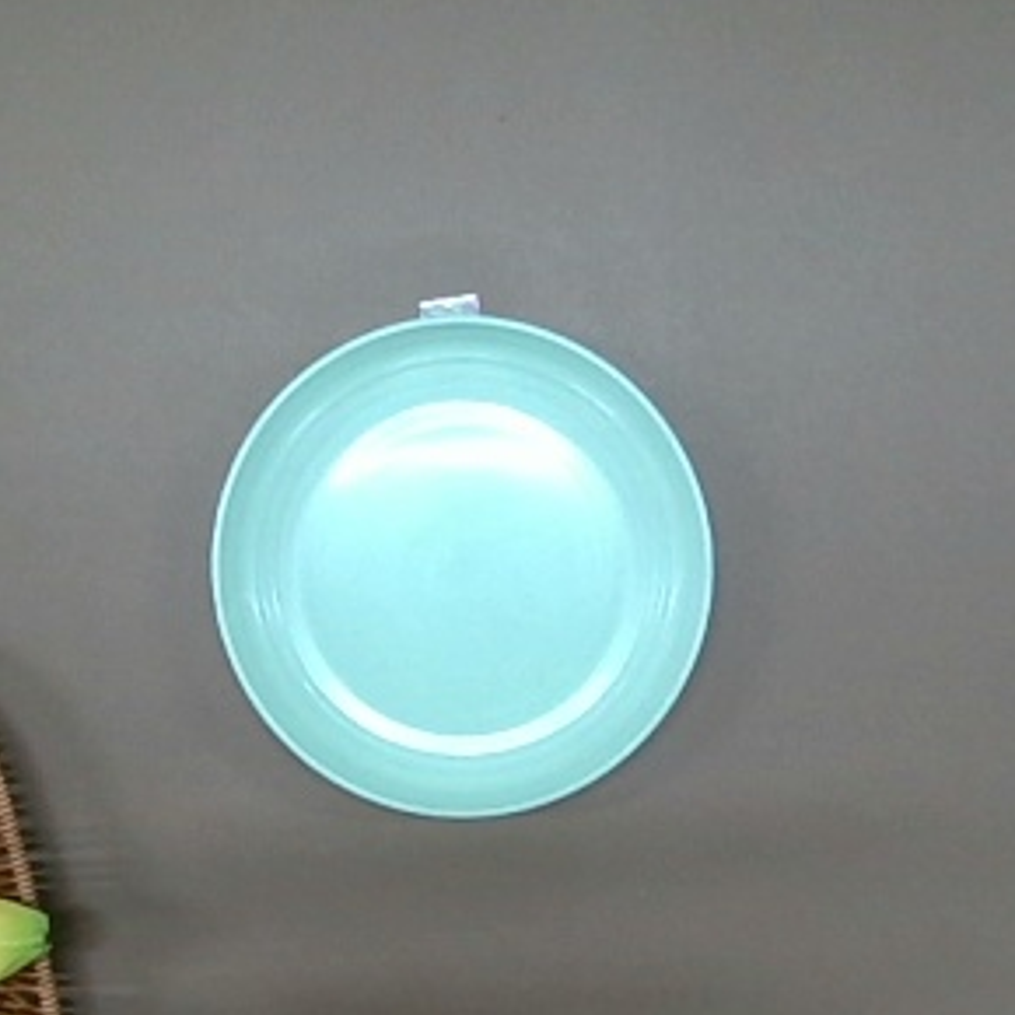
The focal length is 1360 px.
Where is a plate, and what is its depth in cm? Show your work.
Pixel: (460, 565)
Edges: (211, 567), (712, 567)
Size in the image = 712 - 211 = 501 px
Actual size ≈ 19.7 cm
Distance from the camera = focal length * actual size / size in the image = 1360 * 19.7 / 501 = 53.5 cm
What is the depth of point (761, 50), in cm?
52.9
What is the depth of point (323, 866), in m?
0.572
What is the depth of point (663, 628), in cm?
54.1
